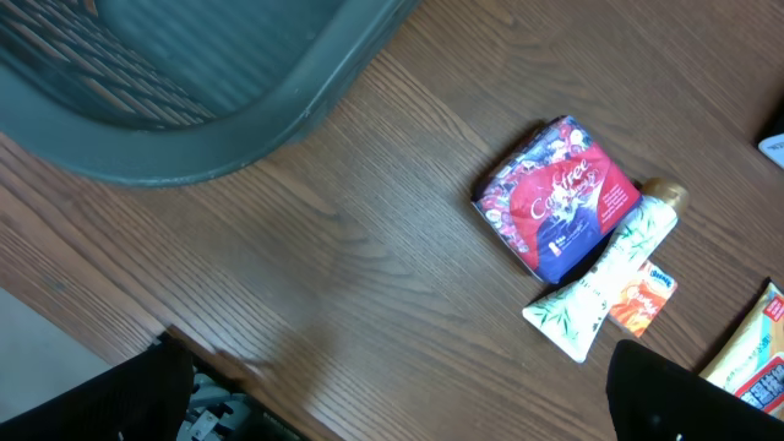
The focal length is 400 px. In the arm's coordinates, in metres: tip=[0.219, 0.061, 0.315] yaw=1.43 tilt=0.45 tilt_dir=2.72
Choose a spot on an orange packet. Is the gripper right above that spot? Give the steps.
Orange packet: pixel (646, 293)
Where the gripper would land: (351, 245)
Gap right in the picture ~ 0.316 m
Gap up in the picture ~ -0.048 m
Picture right, in the arm's axes = (cos(yaw), sin(yaw)) = (cos(1.43), sin(1.43)) = (0.140, 0.990)
Picture up, in the arm's axes = (-sin(yaw), cos(yaw)) = (-0.990, 0.140)
Move = gap right * picture right + gap up * picture up = 0.316 * (0.140, 0.990) + (-0.048) * (-0.990, 0.140) = (0.092, 0.306) m
Goal = tip + move = (0.219, 0.061) + (0.092, 0.306) = (0.311, 0.367) m
Distance to move = sqrt(0.092**2 + 0.306**2) = 0.320 m
Lined up (within 0.02 m)? 0.320 >= 0.02, so no
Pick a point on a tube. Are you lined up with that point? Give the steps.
Tube: pixel (567, 314)
Where the gripper would land: (351, 245)
Gap right in the picture ~ 0.218 m
Gap up in the picture ~ -0.066 m
Picture right, in the arm's axes = (cos(yaw), sin(yaw)) = (cos(1.43), sin(1.43)) = (0.140, 0.990)
Picture up, in the arm's axes = (-sin(yaw), cos(yaw)) = (-0.990, 0.140)
Move = gap right * picture right + gap up * picture up = 0.218 * (0.140, 0.990) + (-0.066) * (-0.990, 0.140) = (0.096, 0.207) m
Goal = tip + move = (0.219, 0.061) + (0.096, 0.207) = (0.315, 0.268) m
Distance to move = sqrt(0.096**2 + 0.207**2) = 0.228 m
Lined up (within 0.02 m)? 0.228 >= 0.02, so no
